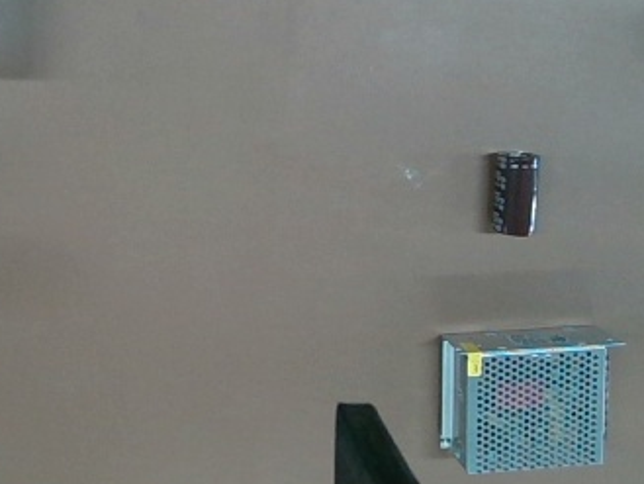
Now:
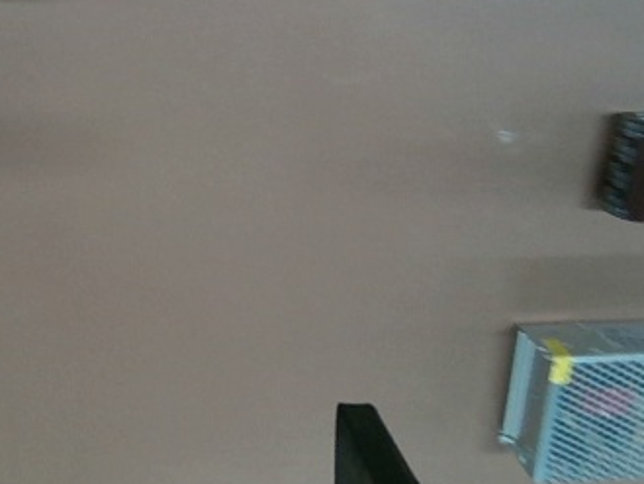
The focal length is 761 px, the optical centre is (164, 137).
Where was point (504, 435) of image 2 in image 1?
[443, 439]
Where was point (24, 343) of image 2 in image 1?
[34, 359]
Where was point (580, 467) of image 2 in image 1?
[505, 456]
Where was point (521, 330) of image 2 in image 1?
[445, 339]
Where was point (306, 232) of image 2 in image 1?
[258, 256]
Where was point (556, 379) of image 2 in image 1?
[472, 373]
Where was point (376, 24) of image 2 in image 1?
[299, 89]
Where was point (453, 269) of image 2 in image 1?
[381, 286]
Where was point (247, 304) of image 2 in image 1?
[215, 320]
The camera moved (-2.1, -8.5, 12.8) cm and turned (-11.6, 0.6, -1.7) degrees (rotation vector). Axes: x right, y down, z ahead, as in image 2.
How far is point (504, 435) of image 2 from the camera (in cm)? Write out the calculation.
Same point in image 1: (443, 439)
Lens distortion: small
Without the rotation = (443, 439) rotated by (11.6, -0.6, 1.7) degrees = (412, 278)
Shift in y = 278 − 435 = -157 px
Pixels from centre = 278 − 137 = 141 px
Depth = (focal length × move down − pixels from centre × move ahead) / shift = (761 × (-8.5) − 141 × 12.8) / (-157) = (-6468.5 − 1804.8) / (-157) = -8273.3 / (-157) = 52.7 cm
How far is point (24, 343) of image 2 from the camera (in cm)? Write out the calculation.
Same point in image 1: (34, 359)
Lens distortion: small
Without the rotation = (34, 359) rotated by (11.6, -0.6, 1.7) degrees = (27, 195)
Shift in y = 195 − 343 = -148 px
Pixels from centre = 195 − 137 = 58 px
Depth = (focal length × move down − pixels from centre × move ahead) / shift = (761 × (-8.5) − 58 × 12.8) / (-148) = (-6468.5 − 742.4) / (-148) = -7210.9 / (-148) = 48.7 cm
